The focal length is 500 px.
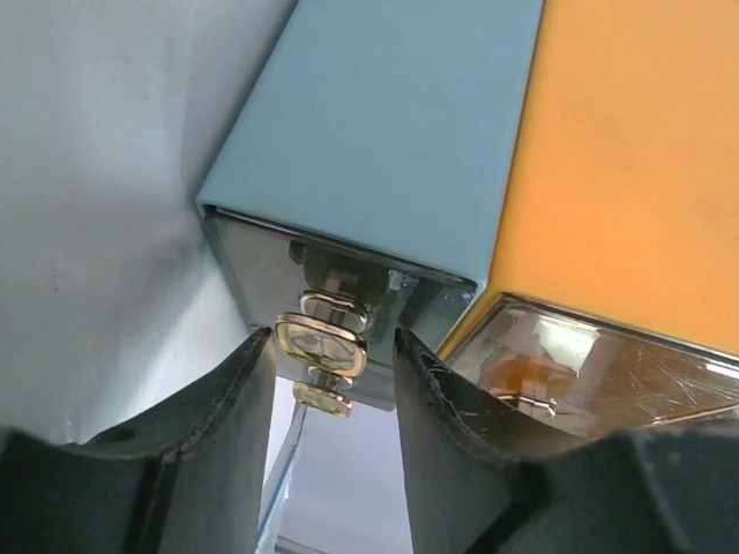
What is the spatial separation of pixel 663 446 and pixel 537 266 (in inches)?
3.37

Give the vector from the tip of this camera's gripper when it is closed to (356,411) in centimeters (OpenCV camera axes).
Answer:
(-0.5, 13.5, 41.4)

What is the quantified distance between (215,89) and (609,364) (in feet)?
0.386

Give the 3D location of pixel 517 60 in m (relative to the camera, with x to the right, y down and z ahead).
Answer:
(0.041, -0.061, 0.142)

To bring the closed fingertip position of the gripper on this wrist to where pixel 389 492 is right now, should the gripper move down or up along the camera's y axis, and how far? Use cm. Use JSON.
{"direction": "down", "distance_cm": 24.7}

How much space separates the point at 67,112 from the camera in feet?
0.209

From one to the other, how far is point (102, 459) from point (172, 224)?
0.070m

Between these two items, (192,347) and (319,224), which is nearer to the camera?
(319,224)

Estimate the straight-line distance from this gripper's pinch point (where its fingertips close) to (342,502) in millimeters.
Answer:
551

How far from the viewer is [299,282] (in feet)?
0.435

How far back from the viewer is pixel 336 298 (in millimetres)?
128

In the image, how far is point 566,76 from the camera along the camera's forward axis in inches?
5.61

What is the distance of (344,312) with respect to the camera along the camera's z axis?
12.9 centimetres

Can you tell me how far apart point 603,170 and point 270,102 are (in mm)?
85

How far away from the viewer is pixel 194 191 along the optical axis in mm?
110

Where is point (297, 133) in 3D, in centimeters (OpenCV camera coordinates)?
(-1.8, -3.5, 11.9)

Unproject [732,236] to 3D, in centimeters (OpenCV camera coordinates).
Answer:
(8.6, -1.0, 12.2)

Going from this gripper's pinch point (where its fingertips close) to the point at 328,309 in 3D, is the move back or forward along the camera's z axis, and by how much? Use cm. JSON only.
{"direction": "back", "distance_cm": 2.0}

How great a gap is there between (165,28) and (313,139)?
4.4cm

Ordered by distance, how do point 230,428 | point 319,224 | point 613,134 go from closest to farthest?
point 230,428 < point 319,224 < point 613,134

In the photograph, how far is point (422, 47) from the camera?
0.138 m

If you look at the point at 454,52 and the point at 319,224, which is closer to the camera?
the point at 319,224

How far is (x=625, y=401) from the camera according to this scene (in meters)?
0.150

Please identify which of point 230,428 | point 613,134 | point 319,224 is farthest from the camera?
point 613,134

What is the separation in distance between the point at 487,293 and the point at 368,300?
31 mm

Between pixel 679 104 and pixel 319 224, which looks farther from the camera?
pixel 679 104

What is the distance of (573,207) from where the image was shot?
0.403 feet
